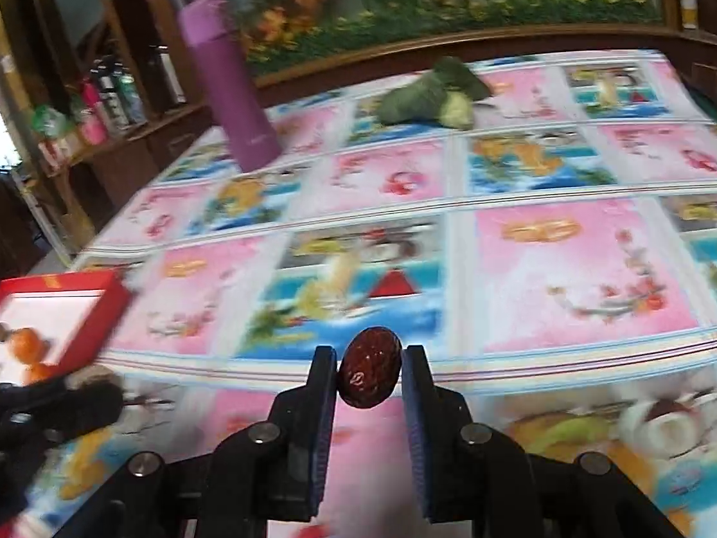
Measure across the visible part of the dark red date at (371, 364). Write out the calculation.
Physical size ≈ 2.7 cm
Endpoints: (356, 408), (385, 328)
Apparent size = sqrt((385 - 356)^2 + (408 - 328)^2) = 85 px
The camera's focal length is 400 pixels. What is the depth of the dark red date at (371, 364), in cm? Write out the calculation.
Depth = focal length * physical size / apparent size = 400 * 2.7 / 85 = 12.7 cm
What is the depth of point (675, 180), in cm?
24.9
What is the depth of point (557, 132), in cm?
36.0
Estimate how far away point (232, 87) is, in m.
0.41
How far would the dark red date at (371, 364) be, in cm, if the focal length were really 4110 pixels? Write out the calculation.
Depth = focal length * physical size / apparent size = 4110 * 2.7 / 85 = 130.6 cm
